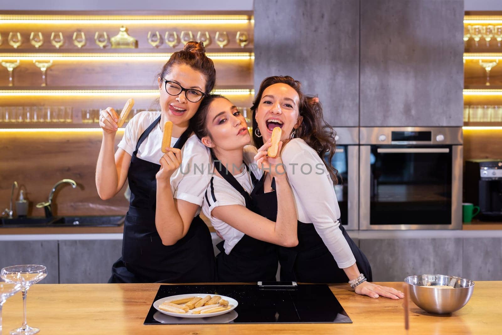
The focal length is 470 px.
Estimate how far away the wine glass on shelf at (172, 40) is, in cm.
362.7
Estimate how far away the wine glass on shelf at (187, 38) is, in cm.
362.3
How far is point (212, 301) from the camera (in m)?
1.53
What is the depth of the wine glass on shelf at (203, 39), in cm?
371.1
